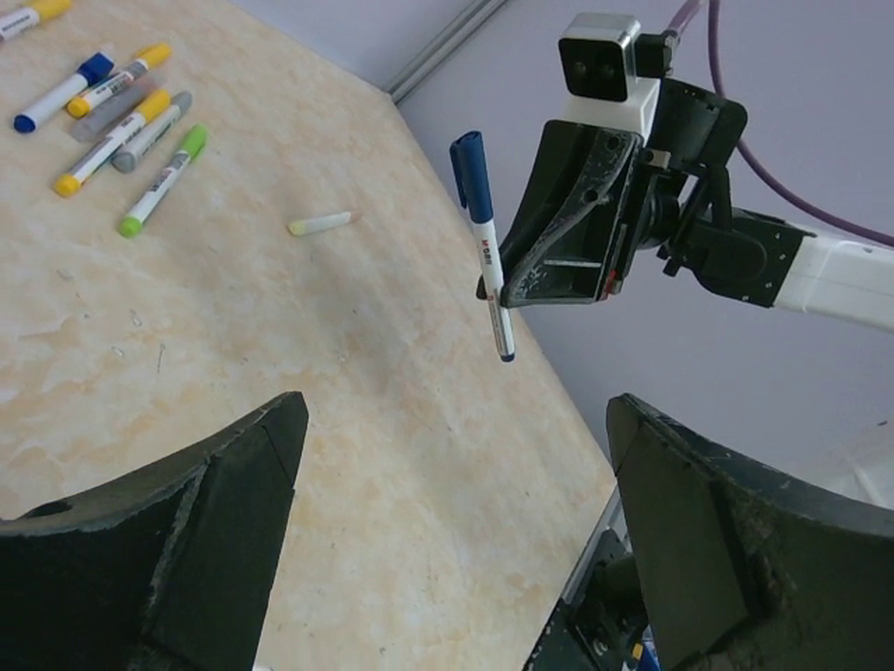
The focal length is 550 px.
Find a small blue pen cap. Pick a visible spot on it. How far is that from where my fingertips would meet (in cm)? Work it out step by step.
Where the fingertips would meet: pixel (457, 406), depth ≈ 14.9 cm
Small blue pen cap: pixel (467, 153), depth ≈ 23.1 cm
Forward = object depth - fingertip depth = 23.1 - 14.9 = 8.2 cm
Right of the fingertips ≈ 0.5 cm
Down from the fingertips ≈ -9.7 cm
Total distance = √(forward² + right² + down²) = √(8.2² + 0.5² + (-9.7)²) = 12.7 cm
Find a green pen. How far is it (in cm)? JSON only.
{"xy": [193, 143], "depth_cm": 39.8}
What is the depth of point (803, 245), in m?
0.370
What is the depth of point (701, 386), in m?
0.779
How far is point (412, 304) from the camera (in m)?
0.565
